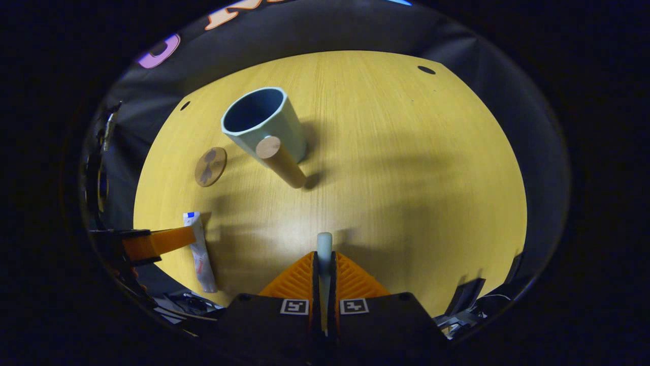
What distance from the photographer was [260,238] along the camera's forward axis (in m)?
0.19

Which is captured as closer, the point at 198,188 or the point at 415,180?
the point at 415,180

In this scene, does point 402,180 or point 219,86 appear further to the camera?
point 219,86

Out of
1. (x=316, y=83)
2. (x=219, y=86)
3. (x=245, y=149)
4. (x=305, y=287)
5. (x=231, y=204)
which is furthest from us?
(x=219, y=86)

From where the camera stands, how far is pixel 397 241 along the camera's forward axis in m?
0.16

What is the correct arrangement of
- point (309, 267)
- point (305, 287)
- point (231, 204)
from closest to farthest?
point (305, 287) < point (309, 267) < point (231, 204)

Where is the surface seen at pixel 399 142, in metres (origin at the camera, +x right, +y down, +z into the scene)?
(0.102, -0.071, 0.202)

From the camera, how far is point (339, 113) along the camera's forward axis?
0.23 metres

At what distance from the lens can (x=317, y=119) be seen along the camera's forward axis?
23.6cm

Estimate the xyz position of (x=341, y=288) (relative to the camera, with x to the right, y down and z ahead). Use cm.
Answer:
(1.0, 7.1, 8.1)

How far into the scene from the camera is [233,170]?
22.8 centimetres

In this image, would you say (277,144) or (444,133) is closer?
(277,144)

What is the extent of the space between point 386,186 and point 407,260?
10.3cm

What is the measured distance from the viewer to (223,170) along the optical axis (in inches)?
9.08

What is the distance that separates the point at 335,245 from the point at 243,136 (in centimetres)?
15.8

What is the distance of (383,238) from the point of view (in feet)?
0.55

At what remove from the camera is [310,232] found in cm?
18.1

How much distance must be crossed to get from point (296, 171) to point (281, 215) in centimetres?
7.8

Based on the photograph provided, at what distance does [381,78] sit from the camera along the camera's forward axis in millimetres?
257

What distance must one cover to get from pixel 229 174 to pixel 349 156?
18.6cm

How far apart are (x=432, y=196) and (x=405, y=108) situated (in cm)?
17.2

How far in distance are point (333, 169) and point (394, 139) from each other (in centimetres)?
10.0

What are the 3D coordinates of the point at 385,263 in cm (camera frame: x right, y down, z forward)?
(6.7, 9.7, 15.6)
